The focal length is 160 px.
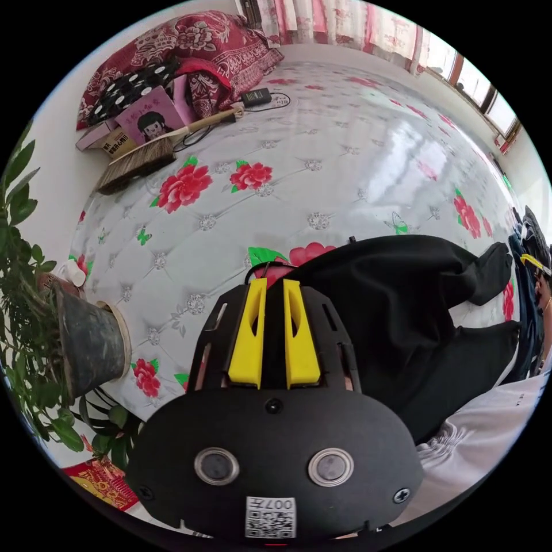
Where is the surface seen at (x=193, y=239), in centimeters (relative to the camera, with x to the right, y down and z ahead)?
(-16.6, -8.0, 28.8)

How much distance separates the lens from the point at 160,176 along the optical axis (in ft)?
1.113

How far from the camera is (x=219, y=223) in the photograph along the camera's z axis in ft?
0.949

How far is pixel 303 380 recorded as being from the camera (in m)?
0.061

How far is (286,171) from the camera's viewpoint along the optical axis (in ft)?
0.997

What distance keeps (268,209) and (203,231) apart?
13.3 centimetres

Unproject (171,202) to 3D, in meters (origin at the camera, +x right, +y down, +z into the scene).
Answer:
(-0.256, -0.186, 0.313)

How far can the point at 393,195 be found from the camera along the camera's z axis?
28.2 cm

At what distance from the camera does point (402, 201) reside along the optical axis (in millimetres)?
278

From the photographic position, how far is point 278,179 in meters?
0.301

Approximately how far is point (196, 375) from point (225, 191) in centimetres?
34.4

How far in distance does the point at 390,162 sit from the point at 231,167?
418 mm

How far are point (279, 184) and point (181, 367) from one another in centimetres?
40.7

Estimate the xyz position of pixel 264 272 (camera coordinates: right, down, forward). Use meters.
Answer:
(-0.021, -0.013, 0.263)

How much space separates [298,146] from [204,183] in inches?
9.68

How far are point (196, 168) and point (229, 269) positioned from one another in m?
0.303

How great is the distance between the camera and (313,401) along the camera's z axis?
47 millimetres

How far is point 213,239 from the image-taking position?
0.933 feet
